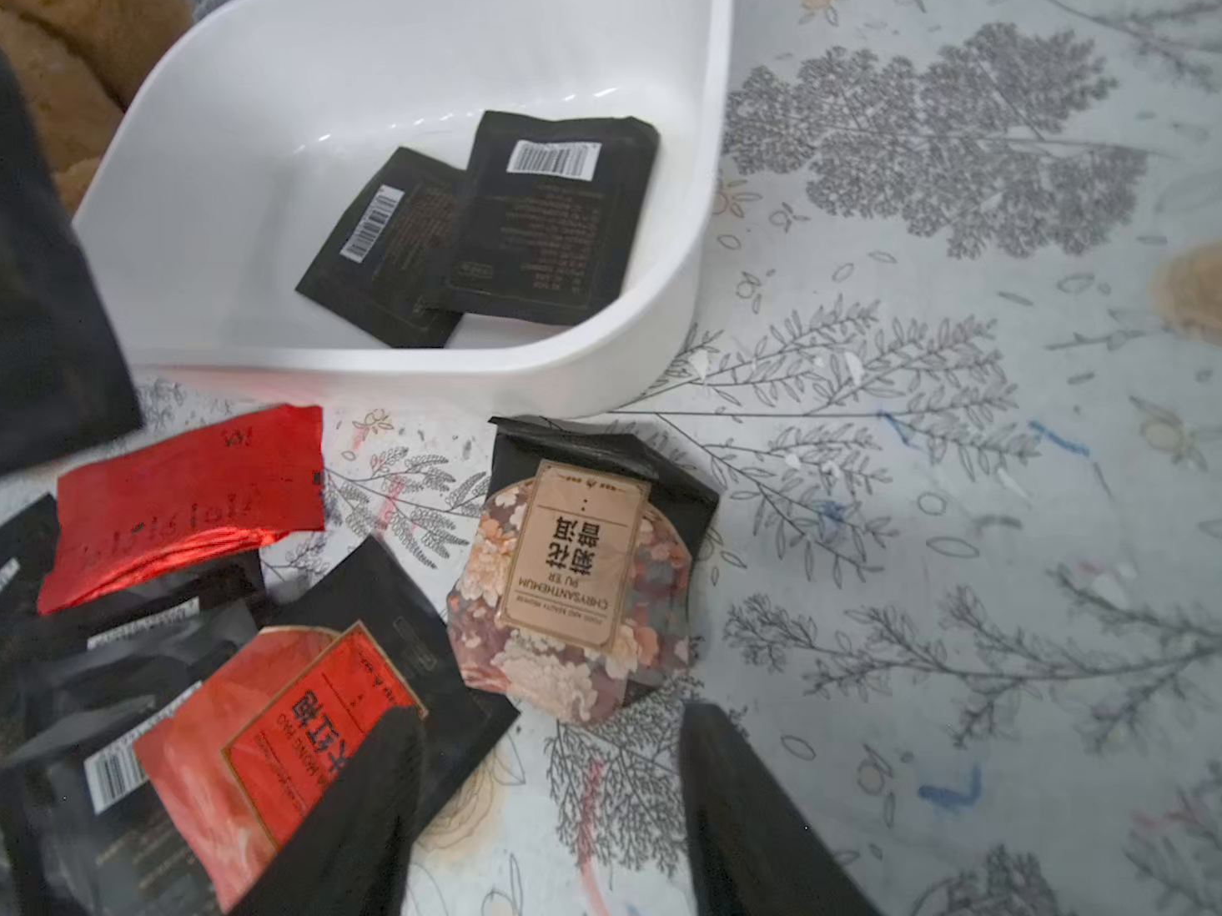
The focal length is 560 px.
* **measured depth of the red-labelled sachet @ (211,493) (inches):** 8
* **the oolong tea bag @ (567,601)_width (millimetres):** 68
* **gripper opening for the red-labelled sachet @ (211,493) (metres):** 0.05
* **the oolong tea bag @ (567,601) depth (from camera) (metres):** 0.17
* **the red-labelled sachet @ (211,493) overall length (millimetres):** 100
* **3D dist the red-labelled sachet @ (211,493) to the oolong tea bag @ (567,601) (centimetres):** 14
